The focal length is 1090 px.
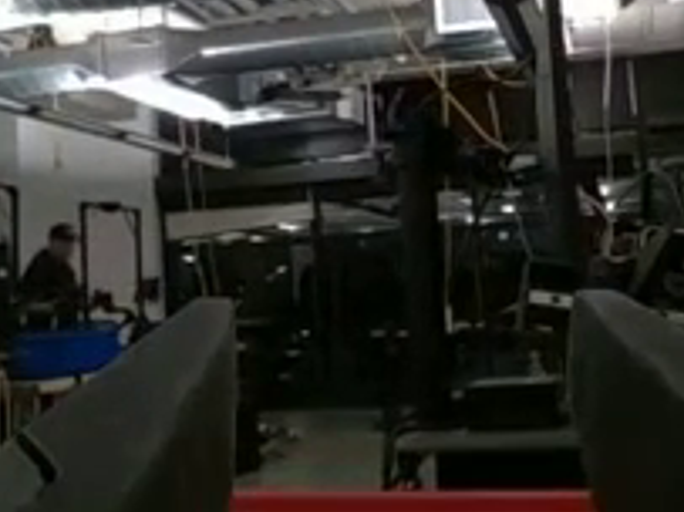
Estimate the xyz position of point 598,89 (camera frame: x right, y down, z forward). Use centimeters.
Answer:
(133.8, -88.4, 574.5)

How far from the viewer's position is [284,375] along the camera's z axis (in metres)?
5.730

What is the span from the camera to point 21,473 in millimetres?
69

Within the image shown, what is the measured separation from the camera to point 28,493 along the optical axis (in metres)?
0.067

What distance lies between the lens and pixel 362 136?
5831 millimetres

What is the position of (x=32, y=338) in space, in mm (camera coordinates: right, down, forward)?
(-1461, 381, 5126)

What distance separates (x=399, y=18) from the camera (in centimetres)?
535.8

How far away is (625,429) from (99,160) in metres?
5.844

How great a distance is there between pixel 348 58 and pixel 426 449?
4.432m

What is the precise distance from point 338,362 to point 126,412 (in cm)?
568.0

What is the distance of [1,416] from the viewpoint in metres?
4.941

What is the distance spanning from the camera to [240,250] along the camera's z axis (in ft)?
18.962

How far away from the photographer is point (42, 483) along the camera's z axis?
0.222 feet

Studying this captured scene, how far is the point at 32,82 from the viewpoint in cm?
558.2

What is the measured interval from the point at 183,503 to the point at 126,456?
14mm

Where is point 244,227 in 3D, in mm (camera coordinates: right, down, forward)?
(-526, -160, 5794)

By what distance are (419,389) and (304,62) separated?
435.7 cm
